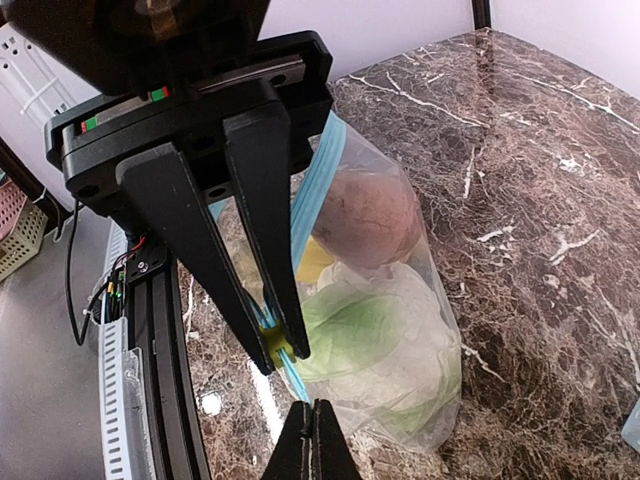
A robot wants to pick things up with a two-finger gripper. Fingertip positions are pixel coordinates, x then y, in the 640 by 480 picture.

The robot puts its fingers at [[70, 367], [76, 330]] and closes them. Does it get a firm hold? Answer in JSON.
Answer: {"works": false, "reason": "misses"}

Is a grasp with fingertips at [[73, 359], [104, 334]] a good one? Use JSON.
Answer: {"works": true}

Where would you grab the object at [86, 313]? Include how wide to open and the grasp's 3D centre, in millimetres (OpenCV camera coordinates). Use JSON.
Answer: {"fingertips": [[83, 305], [91, 352]], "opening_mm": 86, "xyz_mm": [-286, 110, 365]}

